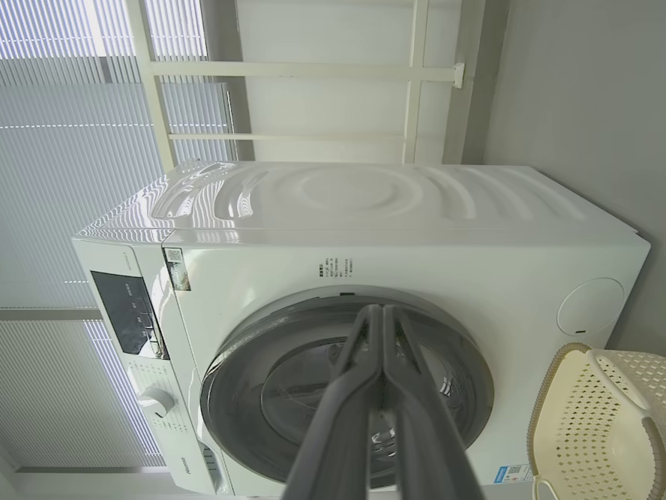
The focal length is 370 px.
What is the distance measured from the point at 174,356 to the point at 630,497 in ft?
2.284

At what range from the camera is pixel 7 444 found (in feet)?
6.777

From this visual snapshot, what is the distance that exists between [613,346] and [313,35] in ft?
3.541

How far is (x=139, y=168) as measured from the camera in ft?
4.497

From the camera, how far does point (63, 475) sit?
215.3 centimetres

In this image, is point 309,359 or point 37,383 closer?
point 309,359

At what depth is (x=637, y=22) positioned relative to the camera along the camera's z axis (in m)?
0.501

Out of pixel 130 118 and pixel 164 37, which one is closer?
pixel 164 37

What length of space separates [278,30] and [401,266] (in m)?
0.921

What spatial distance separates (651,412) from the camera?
1.108 feet

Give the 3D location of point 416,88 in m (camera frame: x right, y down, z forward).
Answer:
(0.253, -0.487, 1.103)

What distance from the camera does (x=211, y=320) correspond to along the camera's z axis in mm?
531

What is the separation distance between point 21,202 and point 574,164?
1778 millimetres

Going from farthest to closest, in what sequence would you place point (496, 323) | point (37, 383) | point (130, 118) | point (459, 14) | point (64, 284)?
point (37, 383) > point (64, 284) > point (130, 118) > point (459, 14) > point (496, 323)

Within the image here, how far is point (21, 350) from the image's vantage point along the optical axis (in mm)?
1748

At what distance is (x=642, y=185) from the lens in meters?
0.503

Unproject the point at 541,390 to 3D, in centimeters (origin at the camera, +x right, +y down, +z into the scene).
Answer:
(33.7, 22.8, 56.3)

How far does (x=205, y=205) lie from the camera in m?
0.564

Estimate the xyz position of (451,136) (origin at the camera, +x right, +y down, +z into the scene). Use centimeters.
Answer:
(39.0, -37.6, 119.2)

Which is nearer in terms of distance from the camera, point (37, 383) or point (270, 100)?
point (270, 100)

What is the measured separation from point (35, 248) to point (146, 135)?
2.220 feet

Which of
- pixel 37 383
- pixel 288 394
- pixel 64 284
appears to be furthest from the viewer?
pixel 37 383

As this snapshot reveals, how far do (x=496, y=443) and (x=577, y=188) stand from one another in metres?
0.524
